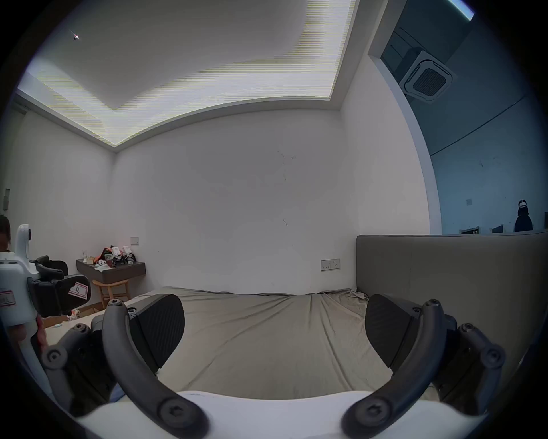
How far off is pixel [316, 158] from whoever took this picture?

1.45 metres

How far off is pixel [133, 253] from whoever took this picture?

1.48 metres

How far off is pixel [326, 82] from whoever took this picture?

1.19 metres

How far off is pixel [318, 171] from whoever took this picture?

1.44 metres

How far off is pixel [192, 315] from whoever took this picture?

0.90 metres

